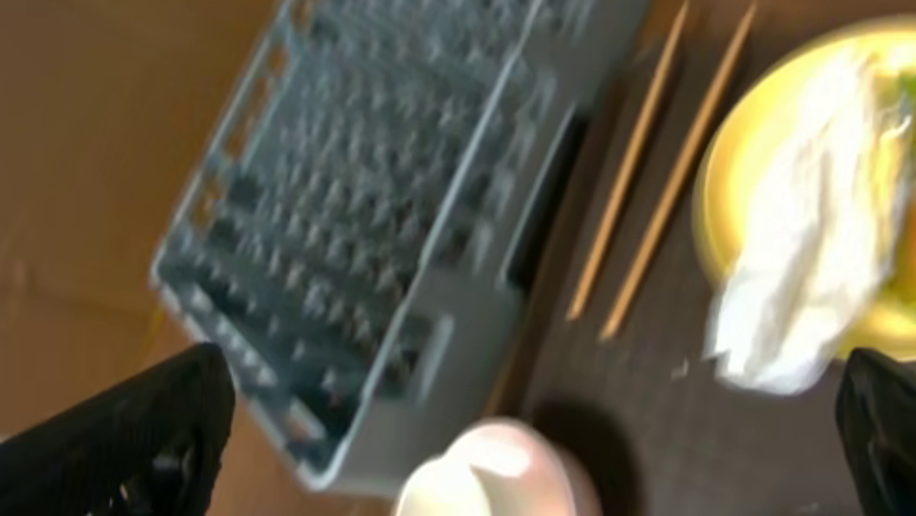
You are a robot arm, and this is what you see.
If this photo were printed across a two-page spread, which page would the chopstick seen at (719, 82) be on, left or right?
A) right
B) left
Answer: A)
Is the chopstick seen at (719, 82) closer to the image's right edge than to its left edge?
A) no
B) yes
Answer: B)
